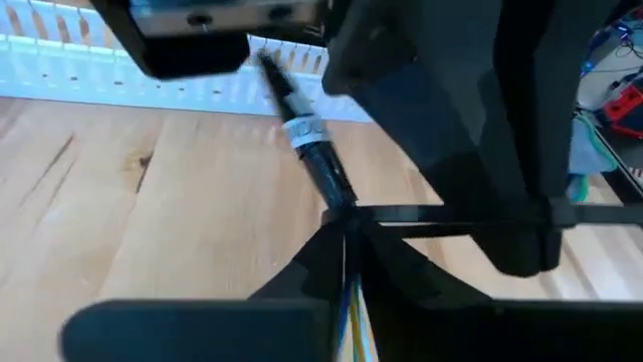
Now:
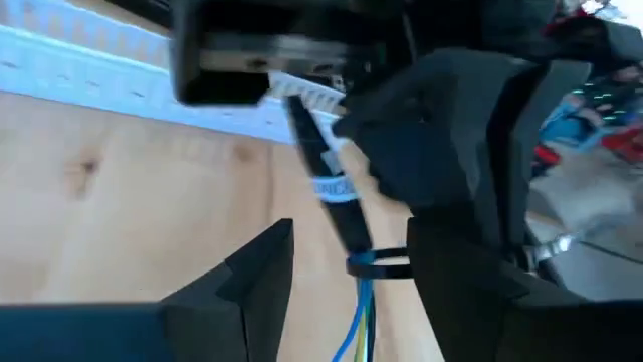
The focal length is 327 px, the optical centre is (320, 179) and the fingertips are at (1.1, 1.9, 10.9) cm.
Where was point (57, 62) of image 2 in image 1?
[110, 70]
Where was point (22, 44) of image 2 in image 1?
[81, 60]
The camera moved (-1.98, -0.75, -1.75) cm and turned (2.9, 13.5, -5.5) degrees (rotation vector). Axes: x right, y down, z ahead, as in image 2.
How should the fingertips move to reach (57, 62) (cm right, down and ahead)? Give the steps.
Match in image 1: (110, 70)
Lens distortion: small
Without the rotation = (110, 70) rotated by (-2.9, -13.5, 5.5) degrees = (-1, 40)
Shift in x = -1 - 57 = -58 px
Pixels from centre = -1 - 320 = -321 px
Depth = (focal length * move right - pixels from centre * move ahead) / shift = (327 * (-1.98) - (-321) * (-1.75)) / (-58) = (-647.46 - 561.75) / (-58) = -1209.21 / (-58) = 20.8 cm
Right of the camera ~ -16.9 cm
Down from the camera ~ -7.6 cm
Offset = (right, down, depth) - fingertips = (-16.9, -7.6, 20.8) - (1.1, 1.9, 10.9) = (-18.0, -9.5, 9.9) cm
Between the fingers? no
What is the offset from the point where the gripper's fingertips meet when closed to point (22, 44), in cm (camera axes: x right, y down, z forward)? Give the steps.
Match in image 1: (81, 60)
Lens distortion: small
Without the rotation = (81, 60) rotated by (-2.9, -13.5, 5.5) degrees = (-41, 22)
Shift in x = -41 - 22 = -63 px
Pixels from centre = -41 - 320 = -361 px
Depth = (focal length * move right - pixels from centre * move ahead) / shift = (327 * (-1.98) - (-361) * (-1.75)) / (-63) = (-647.46 - 631.75) / (-63) = -1279.21 / (-63) = 20.3 cm
Right of the camera ~ -18.7 cm
Down from the camera ~ -8.4 cm
Offset = (right, down, depth) - fingertips = (-18.7, -8.4, 20.3) - (1.1, 1.9, 10.9) = (-19.8, -10.3, 9.4) cm
Between the fingers? no
